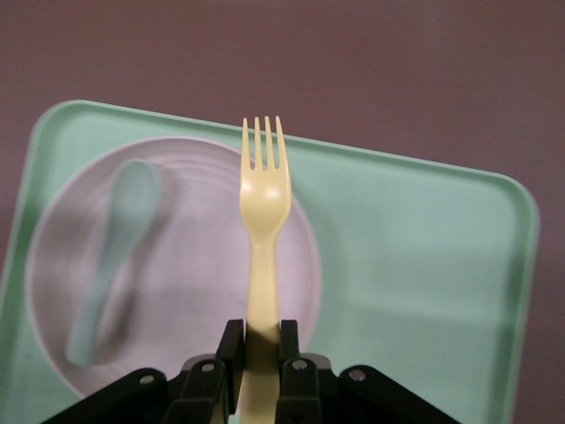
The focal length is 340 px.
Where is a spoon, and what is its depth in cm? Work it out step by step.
Location: (136, 185)
Endpoints: (86, 366), (145, 161)
Size in pixels = sqrt((145 - 86)^2 + (366 - 161)^2) = 213 px
Actual size ≈ 14.3 cm
Distance from the camera = focal length * actual size / size in pixels = 340 * 14.3 / 213 = 22.8 cm
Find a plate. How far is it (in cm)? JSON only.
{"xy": [181, 284], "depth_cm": 24.9}
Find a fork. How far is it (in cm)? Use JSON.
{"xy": [266, 192], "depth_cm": 15.8}
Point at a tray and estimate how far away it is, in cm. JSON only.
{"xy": [426, 243], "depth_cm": 26.0}
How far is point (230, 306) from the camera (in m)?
0.249
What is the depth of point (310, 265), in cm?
23.5
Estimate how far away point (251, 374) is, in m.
0.142
